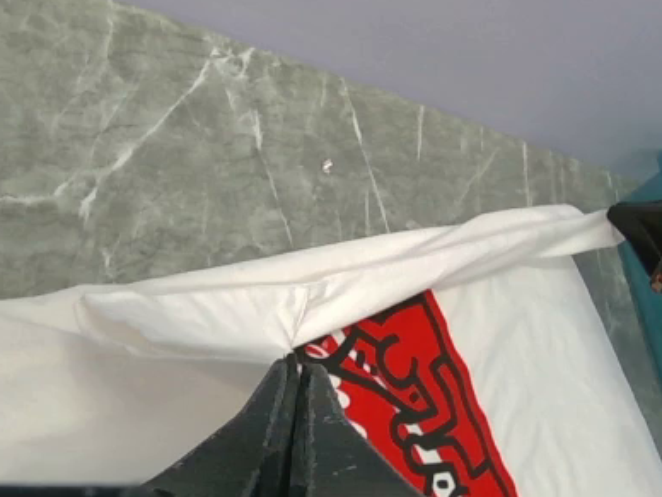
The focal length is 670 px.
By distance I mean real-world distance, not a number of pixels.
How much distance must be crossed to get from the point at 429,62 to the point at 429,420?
296mm

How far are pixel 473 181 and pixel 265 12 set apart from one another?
0.245 metres

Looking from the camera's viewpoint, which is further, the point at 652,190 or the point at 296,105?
the point at 652,190

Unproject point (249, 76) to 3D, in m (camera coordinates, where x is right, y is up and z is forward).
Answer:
(-0.059, 0.125, 0.497)

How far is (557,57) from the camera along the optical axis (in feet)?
1.947

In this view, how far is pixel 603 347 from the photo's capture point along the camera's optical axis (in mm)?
644

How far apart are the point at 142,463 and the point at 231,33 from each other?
314 millimetres

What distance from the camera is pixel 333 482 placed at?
0.079 m

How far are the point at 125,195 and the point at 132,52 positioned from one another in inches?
4.16

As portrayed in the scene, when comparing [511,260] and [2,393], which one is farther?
[511,260]

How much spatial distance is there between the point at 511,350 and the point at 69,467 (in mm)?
369

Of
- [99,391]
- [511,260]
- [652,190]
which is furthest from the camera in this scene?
[652,190]

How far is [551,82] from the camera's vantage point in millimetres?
627

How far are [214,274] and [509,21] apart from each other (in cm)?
31.8

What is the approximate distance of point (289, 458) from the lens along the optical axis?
0.293 feet

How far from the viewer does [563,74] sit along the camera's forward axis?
619mm

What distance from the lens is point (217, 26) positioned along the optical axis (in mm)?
490

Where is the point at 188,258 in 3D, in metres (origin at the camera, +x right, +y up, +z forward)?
(-0.085, -0.007, 0.402)

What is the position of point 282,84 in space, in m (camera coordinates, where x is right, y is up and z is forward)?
(-0.037, 0.123, 0.513)

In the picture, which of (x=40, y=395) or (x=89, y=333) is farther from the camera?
(x=89, y=333)

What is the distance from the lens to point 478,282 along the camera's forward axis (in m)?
0.556

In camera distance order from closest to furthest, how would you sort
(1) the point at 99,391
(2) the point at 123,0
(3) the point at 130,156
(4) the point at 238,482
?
(4) the point at 238,482, (1) the point at 99,391, (3) the point at 130,156, (2) the point at 123,0

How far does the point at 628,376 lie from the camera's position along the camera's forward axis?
0.655 m
